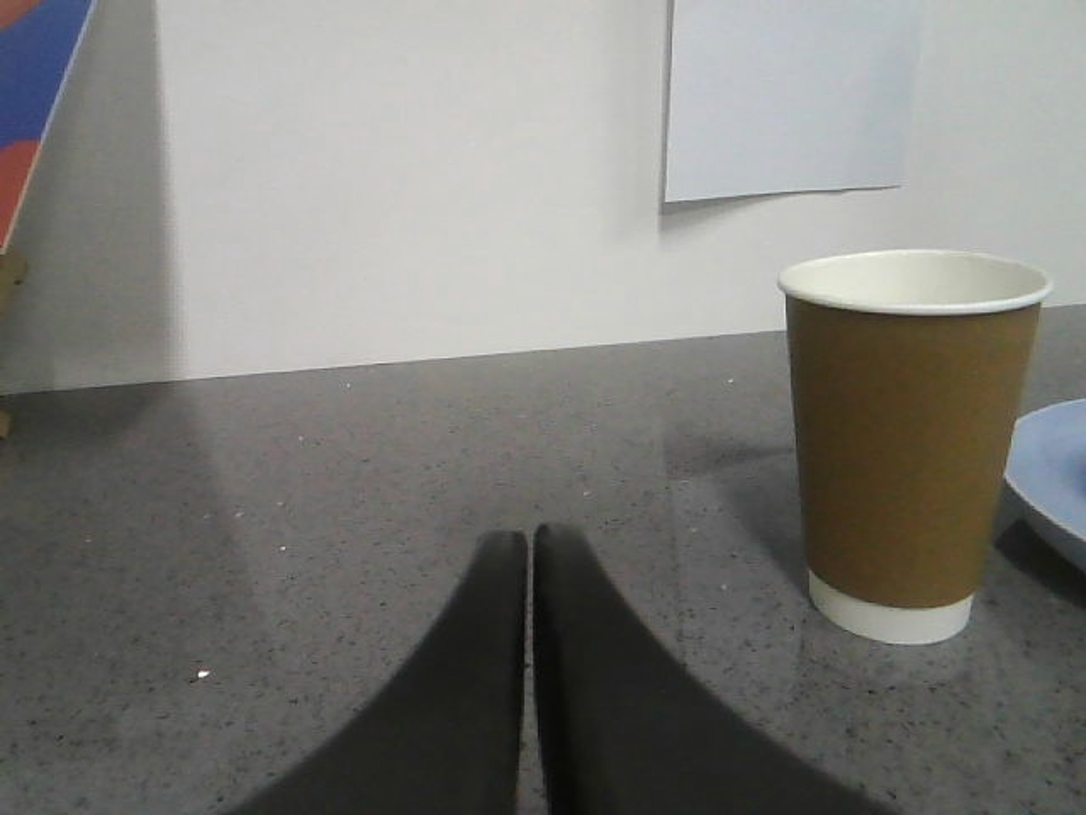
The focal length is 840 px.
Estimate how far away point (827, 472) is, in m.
0.310
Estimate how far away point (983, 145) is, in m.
0.670
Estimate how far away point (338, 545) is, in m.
0.394
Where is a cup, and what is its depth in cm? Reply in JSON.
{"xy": [910, 340], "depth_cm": 26.9}
